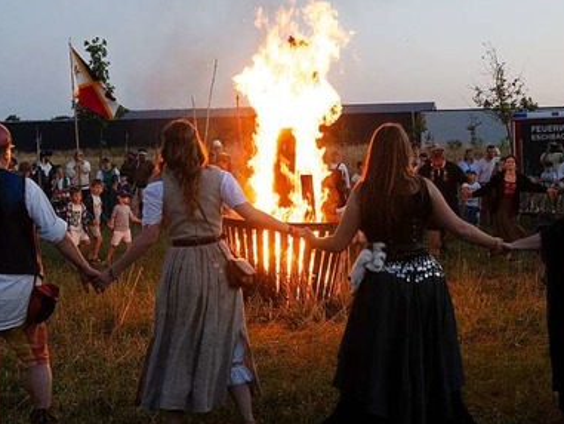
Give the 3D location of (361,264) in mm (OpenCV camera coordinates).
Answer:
(466, 306, 5097)

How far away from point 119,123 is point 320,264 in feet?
194

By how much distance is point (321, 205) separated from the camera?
11.7m

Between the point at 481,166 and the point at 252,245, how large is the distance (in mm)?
10881

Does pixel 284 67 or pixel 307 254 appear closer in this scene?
pixel 307 254

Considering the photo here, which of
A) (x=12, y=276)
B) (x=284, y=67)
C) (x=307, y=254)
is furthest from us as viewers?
(x=284, y=67)

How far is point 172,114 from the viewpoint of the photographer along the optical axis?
69.6m

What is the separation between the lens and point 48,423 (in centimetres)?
537

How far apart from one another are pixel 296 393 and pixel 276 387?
0.25m

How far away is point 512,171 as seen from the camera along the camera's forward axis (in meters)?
14.1

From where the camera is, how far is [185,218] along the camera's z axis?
5056mm

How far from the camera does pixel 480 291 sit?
1051 centimetres

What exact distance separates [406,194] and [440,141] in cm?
4134

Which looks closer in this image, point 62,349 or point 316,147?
point 62,349

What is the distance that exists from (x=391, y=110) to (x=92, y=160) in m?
33.2

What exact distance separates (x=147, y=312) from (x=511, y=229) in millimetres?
7230

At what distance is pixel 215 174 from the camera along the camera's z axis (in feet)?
16.8

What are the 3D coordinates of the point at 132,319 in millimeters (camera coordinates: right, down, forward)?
(-1504, 1079, 8786)

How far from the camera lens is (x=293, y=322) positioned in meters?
8.73

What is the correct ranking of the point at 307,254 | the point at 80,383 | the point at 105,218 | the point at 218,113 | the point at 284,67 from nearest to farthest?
the point at 80,383
the point at 307,254
the point at 284,67
the point at 105,218
the point at 218,113

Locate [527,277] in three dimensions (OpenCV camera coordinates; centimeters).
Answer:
(319, 86, 1137)

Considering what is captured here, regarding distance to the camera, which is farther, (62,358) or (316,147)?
(316,147)

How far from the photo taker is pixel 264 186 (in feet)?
36.3
